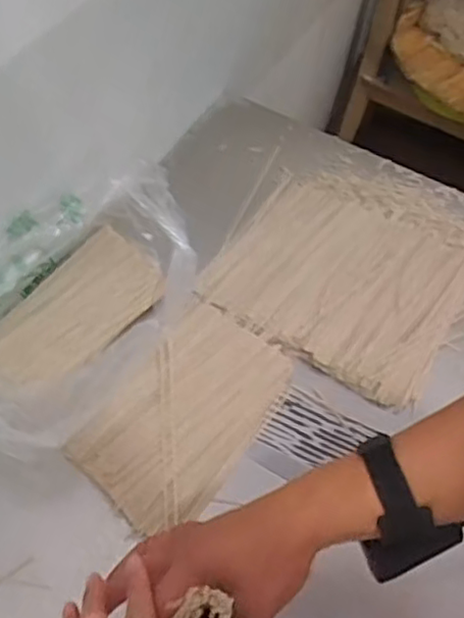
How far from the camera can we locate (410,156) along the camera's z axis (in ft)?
6.655

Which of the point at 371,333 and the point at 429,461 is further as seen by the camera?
the point at 371,333

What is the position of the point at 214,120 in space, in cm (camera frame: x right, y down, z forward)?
(-2.6, -28.1, 96.7)

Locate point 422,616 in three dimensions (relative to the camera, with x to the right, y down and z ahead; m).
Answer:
(0.216, 0.349, 0.797)

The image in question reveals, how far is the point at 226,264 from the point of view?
86.2cm

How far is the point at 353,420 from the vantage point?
29.80 inches

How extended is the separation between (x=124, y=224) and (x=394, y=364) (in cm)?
36.8

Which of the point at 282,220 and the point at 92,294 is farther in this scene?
the point at 282,220

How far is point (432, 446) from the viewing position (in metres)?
0.449

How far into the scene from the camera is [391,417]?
764mm

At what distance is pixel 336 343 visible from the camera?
2.597 feet

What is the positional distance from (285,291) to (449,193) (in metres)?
0.313

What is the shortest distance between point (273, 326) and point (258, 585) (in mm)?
388

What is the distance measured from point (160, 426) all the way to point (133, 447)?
36mm

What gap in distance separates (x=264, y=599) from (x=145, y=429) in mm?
295

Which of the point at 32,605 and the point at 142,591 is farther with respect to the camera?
the point at 32,605

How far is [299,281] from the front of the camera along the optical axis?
843 millimetres

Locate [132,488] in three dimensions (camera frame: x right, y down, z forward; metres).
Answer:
(-0.102, 0.181, 0.682)

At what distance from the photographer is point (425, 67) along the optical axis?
59.25 inches

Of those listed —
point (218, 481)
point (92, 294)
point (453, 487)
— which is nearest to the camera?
point (453, 487)

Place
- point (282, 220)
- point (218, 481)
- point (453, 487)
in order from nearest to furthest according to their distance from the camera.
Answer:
point (453, 487), point (218, 481), point (282, 220)

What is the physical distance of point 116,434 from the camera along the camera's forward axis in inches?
27.83

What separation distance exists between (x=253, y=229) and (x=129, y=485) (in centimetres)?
38.2
